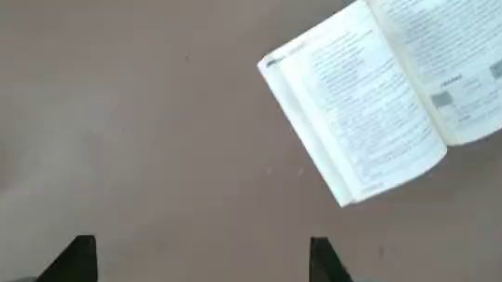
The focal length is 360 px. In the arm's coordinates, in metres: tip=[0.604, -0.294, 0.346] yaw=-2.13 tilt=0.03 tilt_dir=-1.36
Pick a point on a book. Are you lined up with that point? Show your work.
Book: at (400, 119)
Going straight down, the gripper lands at: (218, 133)
Error right in the picture ≈ 0.236 m
Error up in the picture ≈ 0.022 m
Picture right, in the arm's axes = (cos(yaw), sin(yaw)) = (cos(-2.13), sin(-2.13)) = (-0.531, -0.848)
Picture up, in the arm's axes = (-sin(yaw), cos(yaw)) = (0.848, -0.531)
Move = error right × picture right + error up × picture up = 0.236 × (-0.531, -0.848) + 0.022 × (0.848, -0.531) = (-0.107, -0.212) m
New position = tip + move = (0.604, -0.294) + (-0.107, -0.212) = (0.497, -0.506) m
Length of the move = √((-0.107)² + (-0.212)²) = 0.237 m
Lined up (within 0.02 m)? 0.237 ≥ 0.02, so no
